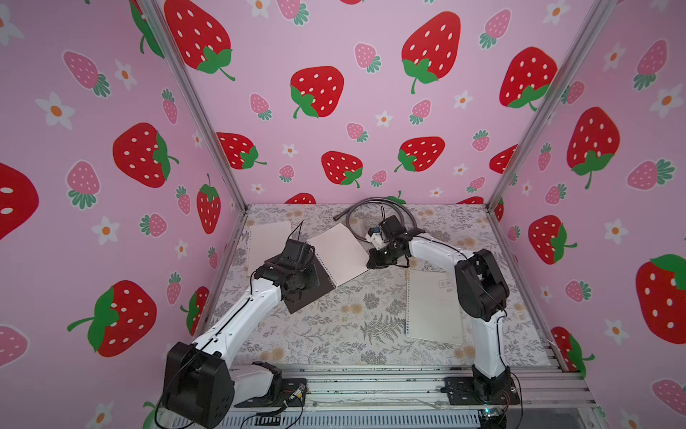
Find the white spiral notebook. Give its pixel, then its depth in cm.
(426, 310), 100.8 cm
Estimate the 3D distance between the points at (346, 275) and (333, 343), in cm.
25.1
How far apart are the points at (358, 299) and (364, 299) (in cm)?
2.3
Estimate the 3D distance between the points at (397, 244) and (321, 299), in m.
0.38
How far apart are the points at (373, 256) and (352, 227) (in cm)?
29.9
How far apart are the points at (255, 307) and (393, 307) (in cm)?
54.6
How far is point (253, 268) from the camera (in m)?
1.03
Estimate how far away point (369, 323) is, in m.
0.89
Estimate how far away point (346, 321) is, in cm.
89.3
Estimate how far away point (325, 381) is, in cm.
78.4
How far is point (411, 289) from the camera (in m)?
0.96
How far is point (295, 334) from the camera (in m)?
0.87
